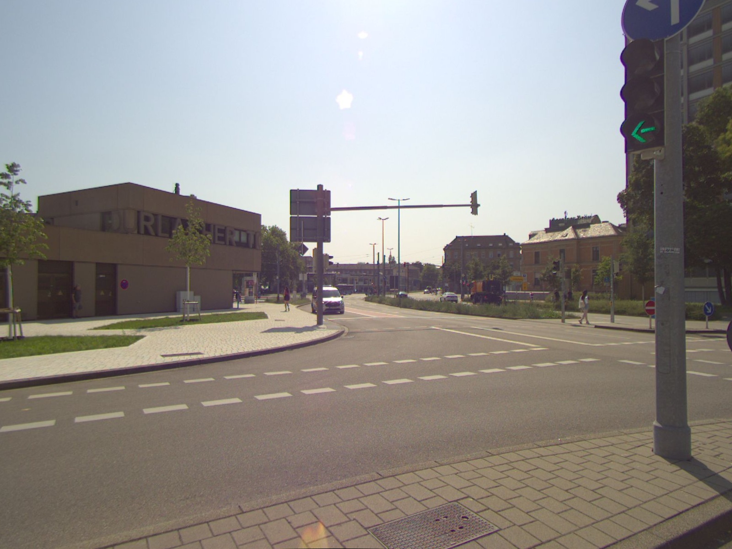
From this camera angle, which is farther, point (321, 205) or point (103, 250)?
point (103, 250)

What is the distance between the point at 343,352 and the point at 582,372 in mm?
4816

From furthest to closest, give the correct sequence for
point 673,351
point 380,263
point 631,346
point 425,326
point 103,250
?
point 380,263
point 103,250
point 425,326
point 631,346
point 673,351

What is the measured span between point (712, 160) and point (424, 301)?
24221 mm

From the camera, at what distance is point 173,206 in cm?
2914

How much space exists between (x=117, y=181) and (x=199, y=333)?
16.7m

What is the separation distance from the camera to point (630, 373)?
7750 millimetres

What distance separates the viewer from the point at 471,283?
6045 centimetres

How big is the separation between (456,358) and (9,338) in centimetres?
1364

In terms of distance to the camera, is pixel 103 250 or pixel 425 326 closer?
pixel 425 326

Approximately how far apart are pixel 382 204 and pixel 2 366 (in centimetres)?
1624

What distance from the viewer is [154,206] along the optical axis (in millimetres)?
27616

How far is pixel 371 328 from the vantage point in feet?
53.7

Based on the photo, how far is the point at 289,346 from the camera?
37.9 feet

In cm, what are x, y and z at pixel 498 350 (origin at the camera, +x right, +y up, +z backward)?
(305, -169, -1058)

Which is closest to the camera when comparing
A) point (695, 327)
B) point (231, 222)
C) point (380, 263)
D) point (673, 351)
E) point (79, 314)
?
point (673, 351)

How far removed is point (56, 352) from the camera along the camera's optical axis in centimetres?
1011

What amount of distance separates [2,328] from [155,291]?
430 inches

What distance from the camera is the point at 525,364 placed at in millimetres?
8642

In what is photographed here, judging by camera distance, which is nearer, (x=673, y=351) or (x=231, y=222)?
(x=673, y=351)

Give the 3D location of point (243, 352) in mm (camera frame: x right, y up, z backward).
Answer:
(-2852, -1756, -10318)

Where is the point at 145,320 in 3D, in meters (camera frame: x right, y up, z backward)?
(-10.36, -2.05, -20.58)

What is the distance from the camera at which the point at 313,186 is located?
69.0ft
